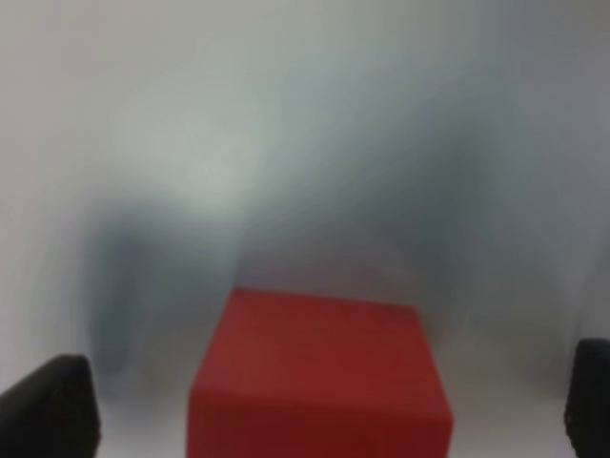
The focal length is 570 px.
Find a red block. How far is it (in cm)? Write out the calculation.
Location: (306, 377)
Opposite edges: (197, 374), (437, 374)
Size in pixels = 437 - 197 = 240 px
Real size ≈ 4.0 cm
Depth = focal length × real size / size in pixels = 570 × 4.0 / 240 = 9.5 cm
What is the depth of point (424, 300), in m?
0.122
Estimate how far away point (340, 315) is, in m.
0.117
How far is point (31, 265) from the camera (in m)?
0.123
